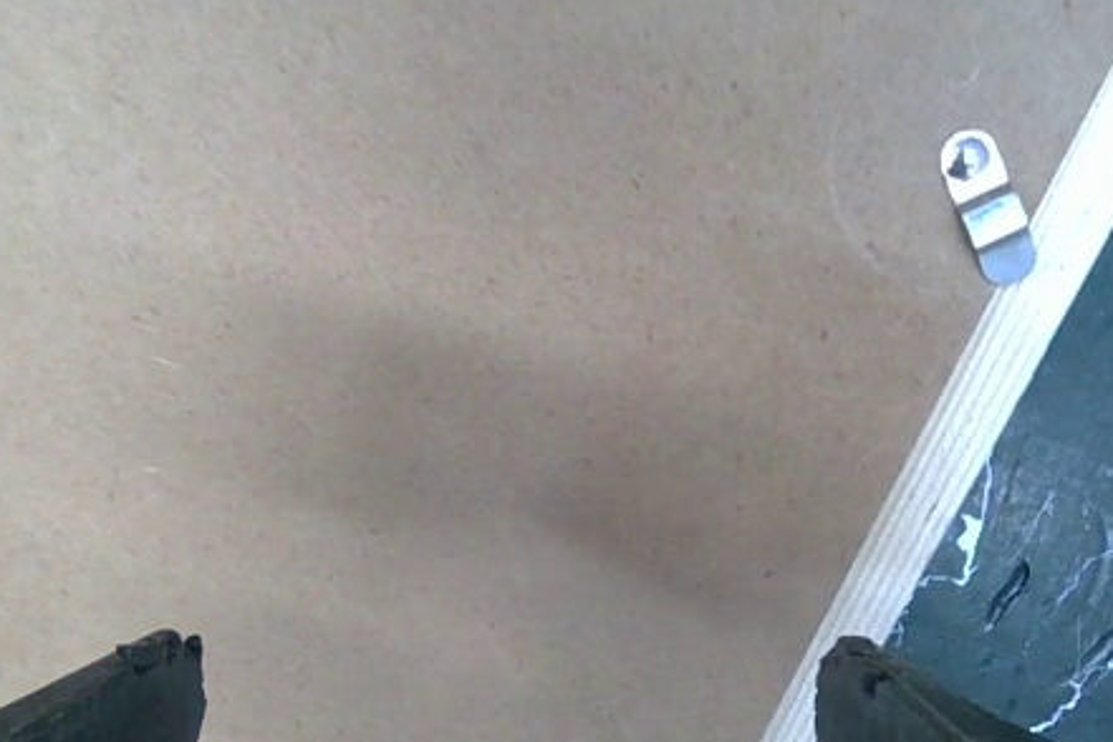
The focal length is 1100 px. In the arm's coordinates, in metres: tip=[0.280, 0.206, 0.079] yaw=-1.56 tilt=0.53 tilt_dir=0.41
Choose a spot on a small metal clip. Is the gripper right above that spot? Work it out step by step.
Small metal clip: pixel (975, 175)
Spot straight below the gripper: (568, 530)
Offset right in the picture ≈ 0.060 m
Offset up in the picture ≈ 0.060 m
Picture right, in the arm's axes = (cos(yaw), sin(yaw)) = (cos(-1.56), sin(-1.56)) = (0.011, -1.000)
Picture up, in the arm's axes = (-sin(yaw), cos(yaw)) = (1.000, 0.011)
Move = offset right × picture right + offset up × picture up = 0.060 × (0.011, -1.000) + 0.060 × (1.000, 0.011) = (0.061, -0.059) m
Goal = tip + move = (0.280, 0.206) + (0.061, -0.059) = (0.341, 0.147) m
Length of the move = √(0.061² + (-0.059)²) = 0.085 m
Lined up (within 0.02 m)? 0.085 ≥ 0.02, so no
